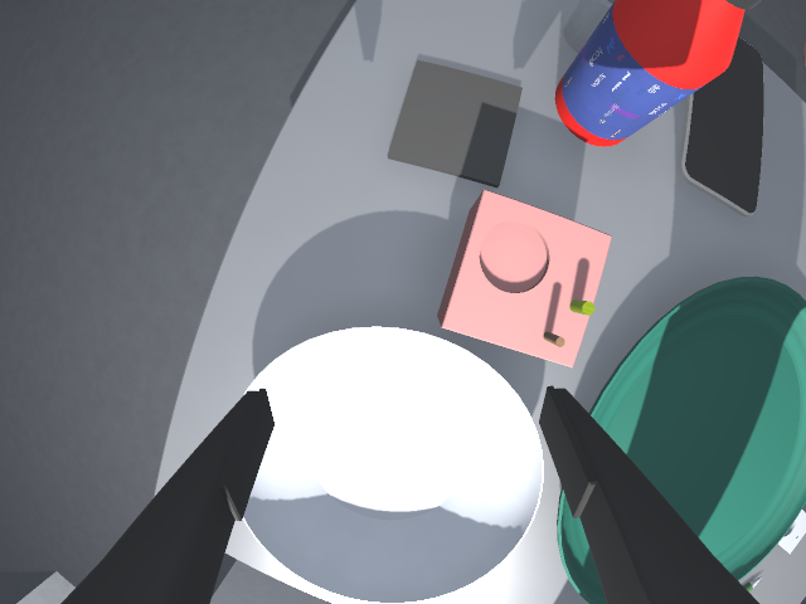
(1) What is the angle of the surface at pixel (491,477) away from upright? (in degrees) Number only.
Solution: 45
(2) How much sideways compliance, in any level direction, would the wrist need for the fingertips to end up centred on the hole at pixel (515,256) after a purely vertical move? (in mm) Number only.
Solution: 62
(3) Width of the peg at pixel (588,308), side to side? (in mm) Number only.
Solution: 6
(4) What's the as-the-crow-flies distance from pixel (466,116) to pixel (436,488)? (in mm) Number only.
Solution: 226
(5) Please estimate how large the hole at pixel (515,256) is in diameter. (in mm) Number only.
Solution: 32
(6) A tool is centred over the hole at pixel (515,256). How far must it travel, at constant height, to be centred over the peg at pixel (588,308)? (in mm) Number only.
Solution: 36
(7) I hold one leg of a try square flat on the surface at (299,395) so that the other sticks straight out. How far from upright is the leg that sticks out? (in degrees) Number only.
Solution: 45
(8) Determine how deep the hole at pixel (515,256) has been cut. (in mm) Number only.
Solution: 4
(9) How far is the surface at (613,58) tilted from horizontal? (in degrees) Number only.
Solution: 90
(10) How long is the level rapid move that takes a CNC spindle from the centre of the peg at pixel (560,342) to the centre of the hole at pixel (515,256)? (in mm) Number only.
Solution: 38
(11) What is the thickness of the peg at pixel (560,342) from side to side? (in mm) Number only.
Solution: 4
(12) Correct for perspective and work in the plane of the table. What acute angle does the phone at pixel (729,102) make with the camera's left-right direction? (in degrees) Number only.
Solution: 72
